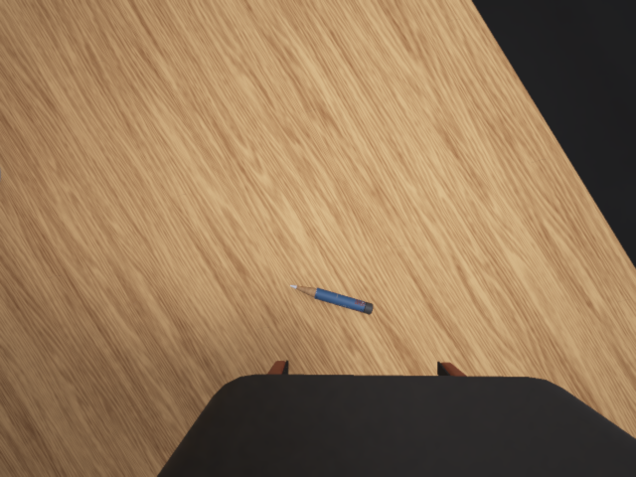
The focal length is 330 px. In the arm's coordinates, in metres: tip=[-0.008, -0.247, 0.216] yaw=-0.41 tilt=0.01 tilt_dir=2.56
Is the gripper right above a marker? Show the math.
Marker: at (337, 299)
Where the gripper would land: (345, 284)
Gap right in the picture ≈ -0.008 m
Gap up in the picture ≈ -0.013 m
Picture right, in the arm's axes = (cos(yaw), sin(yaw)) = (cos(-0.41), sin(-0.41)) = (0.917, -0.399)
Picture up, in the arm's axes = (-sin(yaw), cos(yaw)) = (0.399, 0.917)
Move = gap right × picture right + gap up × picture up = -0.008 × (0.917, -0.399) + (-0.013) × (0.399, 0.917) = (-0.013, -0.009) m
Goal = tip + move = (-0.008, -0.247) + (-0.013, -0.009) = (-0.021, -0.256) m
Distance to move = √((-0.013)² + (-0.009)²) = 0.016 m
Lined up (within 0.02 m)? 0.016 < 0.02, so yes
